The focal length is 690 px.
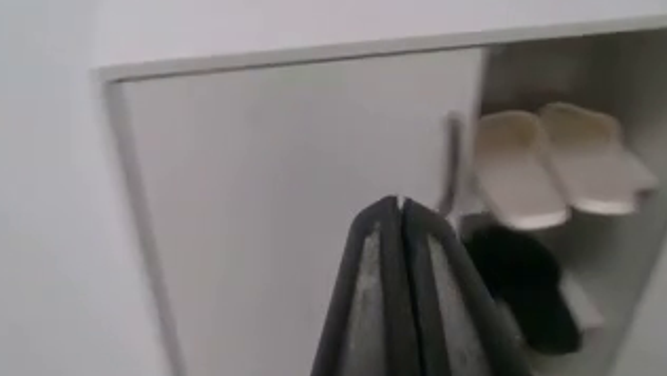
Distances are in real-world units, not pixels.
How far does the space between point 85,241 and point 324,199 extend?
47.5cm

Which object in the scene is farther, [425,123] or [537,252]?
[537,252]

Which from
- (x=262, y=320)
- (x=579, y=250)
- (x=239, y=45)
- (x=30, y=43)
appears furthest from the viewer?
(x=579, y=250)

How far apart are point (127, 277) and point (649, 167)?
0.678m

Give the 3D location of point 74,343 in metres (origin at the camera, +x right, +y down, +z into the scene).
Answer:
(-0.380, 0.229, 1.005)

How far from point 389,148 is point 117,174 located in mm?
202

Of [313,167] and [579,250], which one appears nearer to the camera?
[313,167]

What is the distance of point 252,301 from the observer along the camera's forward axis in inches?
23.66

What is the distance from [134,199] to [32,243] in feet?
1.533

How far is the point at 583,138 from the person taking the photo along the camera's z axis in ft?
2.490

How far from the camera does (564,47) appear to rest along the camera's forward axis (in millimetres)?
884

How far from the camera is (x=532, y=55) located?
0.888 meters

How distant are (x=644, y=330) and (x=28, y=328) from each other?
81.6 centimetres

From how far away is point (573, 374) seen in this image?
980 millimetres

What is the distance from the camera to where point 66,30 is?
74.6cm

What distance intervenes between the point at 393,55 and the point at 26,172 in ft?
1.748

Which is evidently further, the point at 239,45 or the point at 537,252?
the point at 537,252

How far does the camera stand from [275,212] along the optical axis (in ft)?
1.802

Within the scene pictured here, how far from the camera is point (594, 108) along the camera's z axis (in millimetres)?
864

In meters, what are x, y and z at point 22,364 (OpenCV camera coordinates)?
(-0.462, 0.262, 1.010)

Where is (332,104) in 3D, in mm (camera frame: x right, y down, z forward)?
(-1, -59, 504)

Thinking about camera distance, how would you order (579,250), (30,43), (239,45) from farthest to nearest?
(579,250) → (30,43) → (239,45)

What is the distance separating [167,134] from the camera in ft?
1.592
